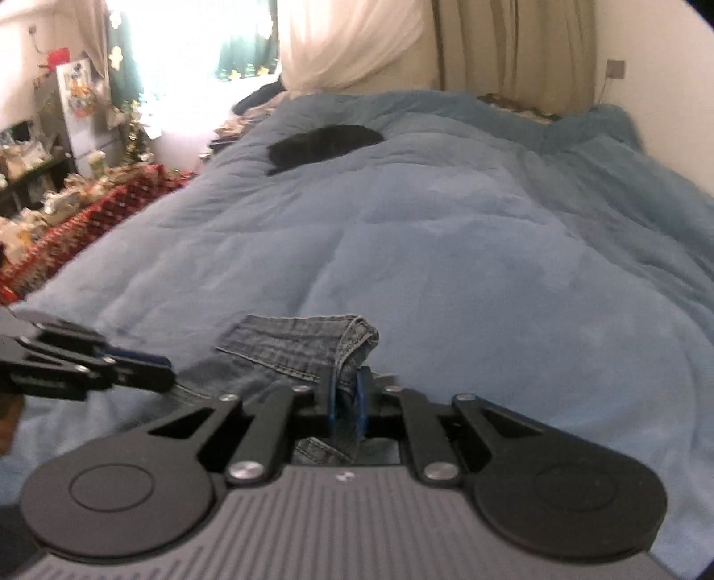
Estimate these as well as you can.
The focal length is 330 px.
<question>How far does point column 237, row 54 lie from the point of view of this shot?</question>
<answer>about 4.9 feet</answer>
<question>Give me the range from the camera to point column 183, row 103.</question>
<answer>about 5.9 feet</answer>
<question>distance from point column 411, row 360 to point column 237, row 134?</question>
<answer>about 5.9 feet</answer>
